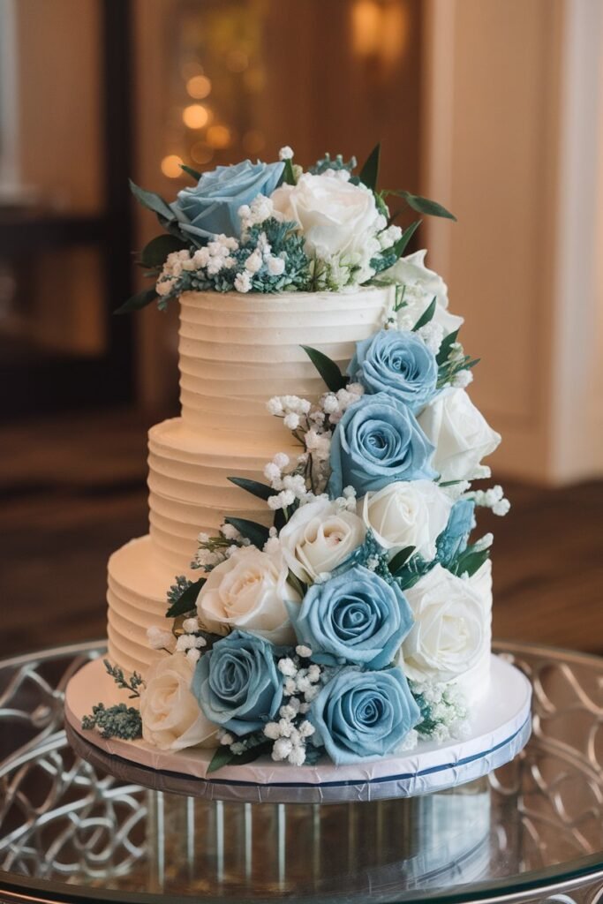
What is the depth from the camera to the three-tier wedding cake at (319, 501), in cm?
136.5
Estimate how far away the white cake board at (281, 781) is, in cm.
132.5
